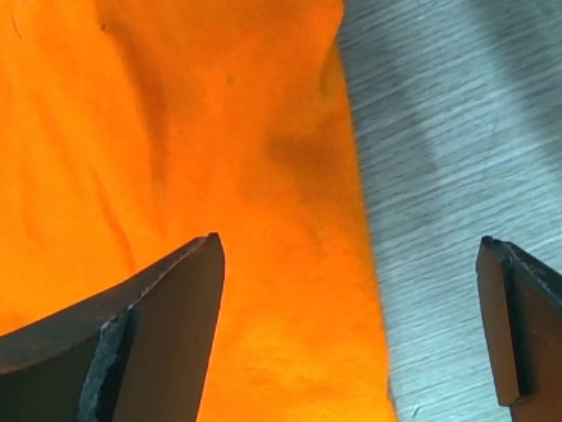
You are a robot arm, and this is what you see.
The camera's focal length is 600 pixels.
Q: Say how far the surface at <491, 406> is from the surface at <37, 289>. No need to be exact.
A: 160mm
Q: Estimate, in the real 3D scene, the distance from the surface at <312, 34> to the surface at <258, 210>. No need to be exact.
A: 53mm
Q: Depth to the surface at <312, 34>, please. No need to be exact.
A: 153mm
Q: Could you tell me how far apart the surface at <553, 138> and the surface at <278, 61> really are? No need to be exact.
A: 87mm
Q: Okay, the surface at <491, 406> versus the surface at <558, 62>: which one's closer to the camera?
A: The surface at <558, 62>
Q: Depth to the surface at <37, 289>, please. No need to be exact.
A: 207mm
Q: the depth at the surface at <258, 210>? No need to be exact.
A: 176mm
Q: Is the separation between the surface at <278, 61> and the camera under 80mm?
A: No
